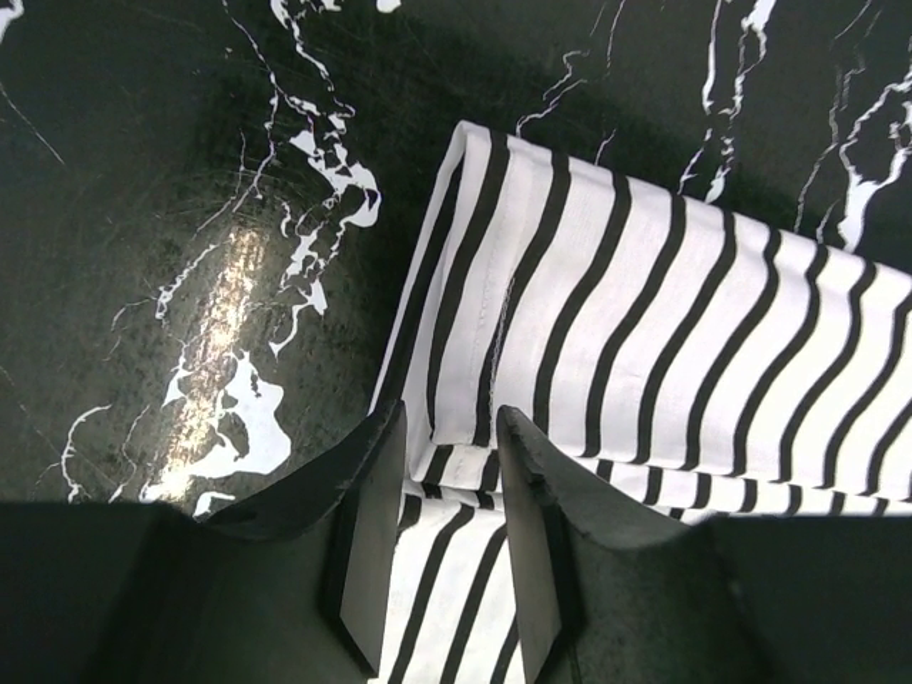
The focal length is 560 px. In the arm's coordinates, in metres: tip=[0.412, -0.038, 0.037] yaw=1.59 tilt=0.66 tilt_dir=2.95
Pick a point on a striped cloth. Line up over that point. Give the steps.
Striped cloth: pixel (707, 355)
Going straight down, the gripper lands at: (441, 398)
Error right in the image ≈ 0.086 m
Error up in the image ≈ 0.010 m
Image right, in the arm's axes = (cos(yaw), sin(yaw)) = (cos(1.59), sin(1.59)) = (-0.019, 1.000)
Image up, in the arm's axes = (-sin(yaw), cos(yaw)) = (-1.000, -0.019)
Move = error right · image right + error up · image up = 0.086 · (-0.019, 1.000) + 0.010 · (-1.000, -0.019) = (-0.012, 0.086) m
Target = tip + move = (0.412, -0.038) + (-0.012, 0.086) = (0.400, 0.048) m
Distance to move = √((-0.012)² + 0.086²) = 0.087 m
Lined up before moving (within 0.02 m)? 0.087 ≥ 0.02, so no
